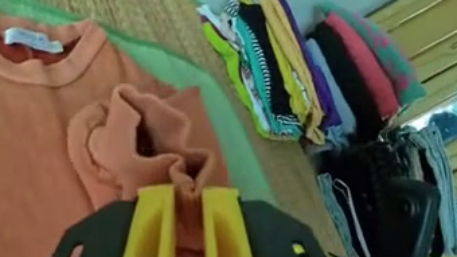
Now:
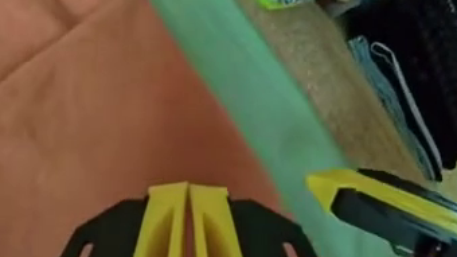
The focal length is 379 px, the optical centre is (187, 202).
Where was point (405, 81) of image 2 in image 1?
[355, 211]
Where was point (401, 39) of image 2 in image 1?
[356, 179]
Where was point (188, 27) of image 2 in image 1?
[215, 132]
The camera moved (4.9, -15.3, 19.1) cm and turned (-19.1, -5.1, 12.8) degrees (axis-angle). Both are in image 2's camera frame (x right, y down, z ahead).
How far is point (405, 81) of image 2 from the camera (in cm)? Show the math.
In image 1: (355, 211)
Lens distortion: too large to triangulate
Depth by eye ≈ 73.2 cm
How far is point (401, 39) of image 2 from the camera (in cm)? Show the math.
In image 1: (356, 179)
Lens distortion: too large to triangulate
Depth by eye ≈ 69.7 cm
